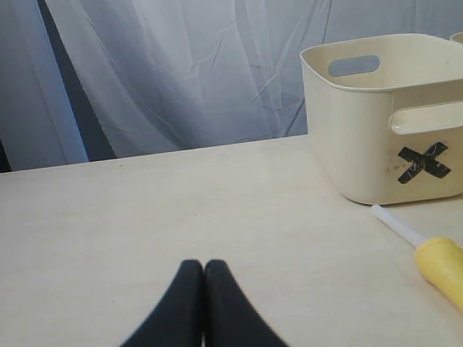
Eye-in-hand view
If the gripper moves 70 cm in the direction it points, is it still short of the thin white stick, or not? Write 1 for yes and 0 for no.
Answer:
0
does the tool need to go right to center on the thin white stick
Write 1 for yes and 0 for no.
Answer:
1
